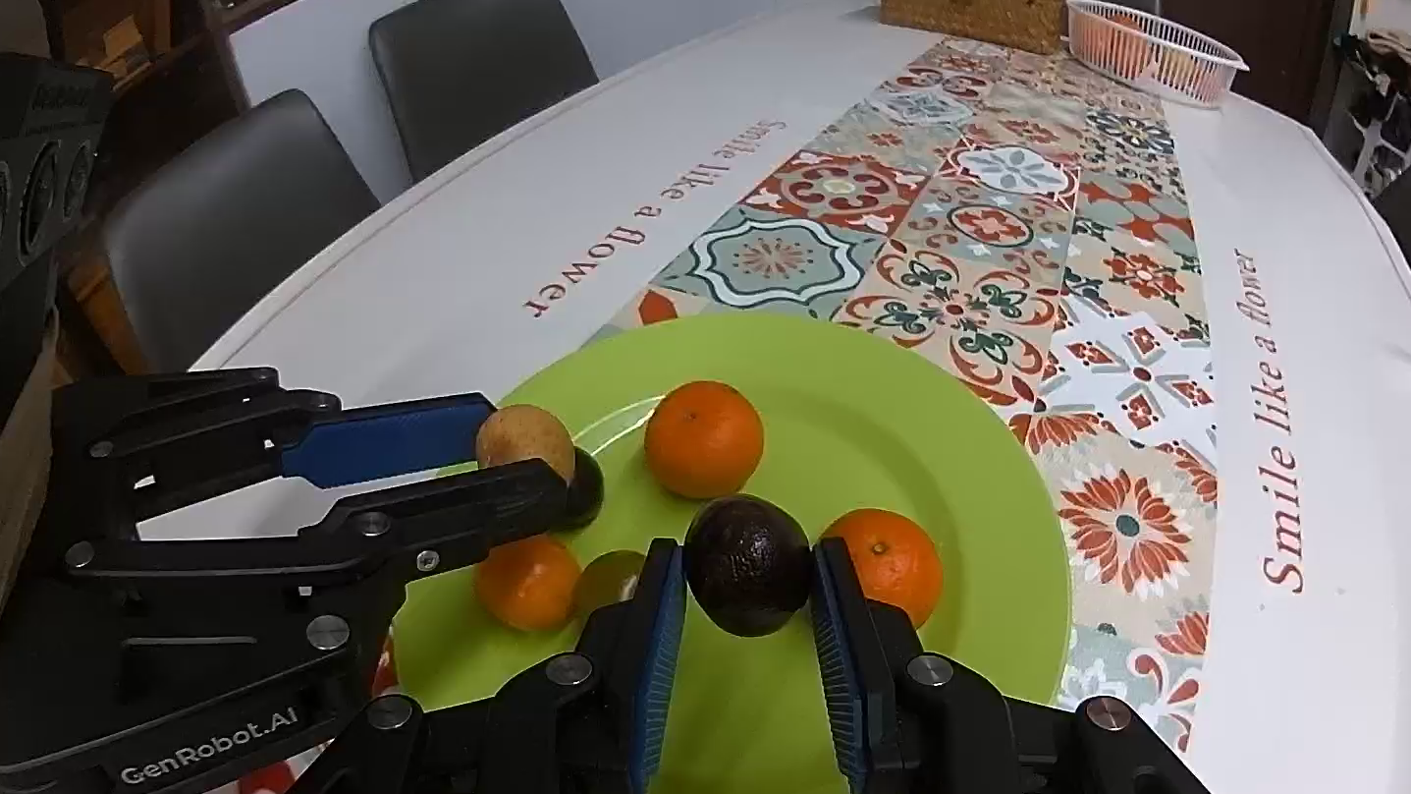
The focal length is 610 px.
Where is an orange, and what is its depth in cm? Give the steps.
Location: (702, 430)
Edges: (644, 440), (763, 440)
Size in the image = 763 - 644 = 119 px
Actual size ≈ 4.0 cm
Distance = focal length · actual size / size in the image = 610 · 4.0 / 119 = 20.5 cm
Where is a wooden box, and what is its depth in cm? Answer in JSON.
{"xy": [992, 5], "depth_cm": 63.0}
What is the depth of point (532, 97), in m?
0.90
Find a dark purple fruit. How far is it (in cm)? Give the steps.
Location: (746, 555)
Edges: (697, 513), (795, 611)
Size in the image = √((795 - 697)² + (611 - 513)²) = 139 px
Actual size ≈ 2.7 cm
Distance = focal length · actual size / size in the image = 610 · 2.7 / 139 = 11.8 cm
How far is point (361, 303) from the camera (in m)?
0.33
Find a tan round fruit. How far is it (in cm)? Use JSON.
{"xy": [517, 430], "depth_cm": 14.4}
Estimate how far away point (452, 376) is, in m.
0.28
